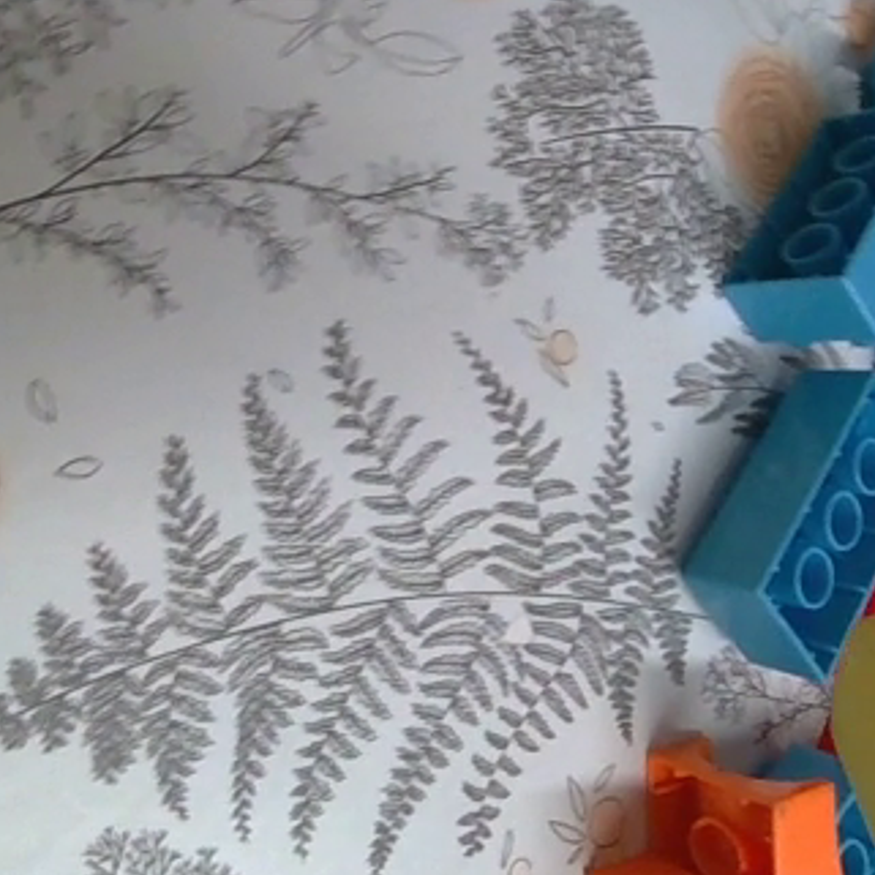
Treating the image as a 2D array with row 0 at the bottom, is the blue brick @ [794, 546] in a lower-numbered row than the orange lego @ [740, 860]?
No
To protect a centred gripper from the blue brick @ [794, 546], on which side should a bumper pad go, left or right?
Right
